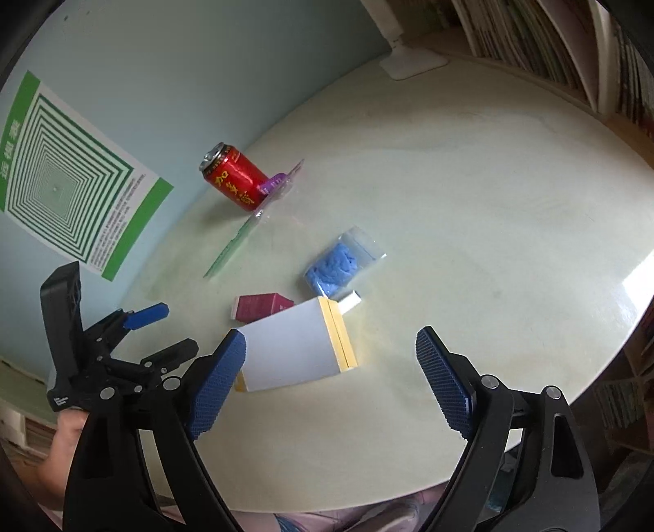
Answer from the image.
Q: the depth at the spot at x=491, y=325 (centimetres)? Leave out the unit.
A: 15.6
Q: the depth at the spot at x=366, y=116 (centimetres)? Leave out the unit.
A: 34.8
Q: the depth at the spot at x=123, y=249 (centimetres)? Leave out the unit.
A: 62.3
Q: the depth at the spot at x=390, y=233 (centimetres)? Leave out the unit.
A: 23.7
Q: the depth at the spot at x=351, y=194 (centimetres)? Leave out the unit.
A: 28.8
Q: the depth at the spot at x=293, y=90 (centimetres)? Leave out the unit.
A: 49.6
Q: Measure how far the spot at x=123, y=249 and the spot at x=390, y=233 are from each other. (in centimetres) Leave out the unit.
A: 84.1
